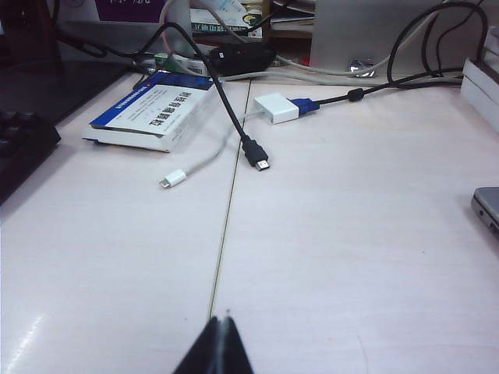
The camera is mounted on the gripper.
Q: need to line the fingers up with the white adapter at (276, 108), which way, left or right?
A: right
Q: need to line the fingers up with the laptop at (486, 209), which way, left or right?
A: right
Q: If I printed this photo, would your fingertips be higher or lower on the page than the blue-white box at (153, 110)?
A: lower
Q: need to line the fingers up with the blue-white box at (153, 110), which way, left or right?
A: left
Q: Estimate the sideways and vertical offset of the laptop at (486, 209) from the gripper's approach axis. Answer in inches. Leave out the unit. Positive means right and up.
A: 8.0, -3.3
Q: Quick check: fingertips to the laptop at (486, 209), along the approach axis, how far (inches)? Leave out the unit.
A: 7.6
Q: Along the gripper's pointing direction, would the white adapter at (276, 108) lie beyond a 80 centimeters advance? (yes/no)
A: no
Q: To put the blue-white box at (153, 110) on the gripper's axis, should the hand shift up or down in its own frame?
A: down
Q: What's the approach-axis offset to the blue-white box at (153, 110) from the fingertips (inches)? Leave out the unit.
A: 14.0
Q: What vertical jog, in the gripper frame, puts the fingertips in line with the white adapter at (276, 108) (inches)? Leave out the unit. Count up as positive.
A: -2.1
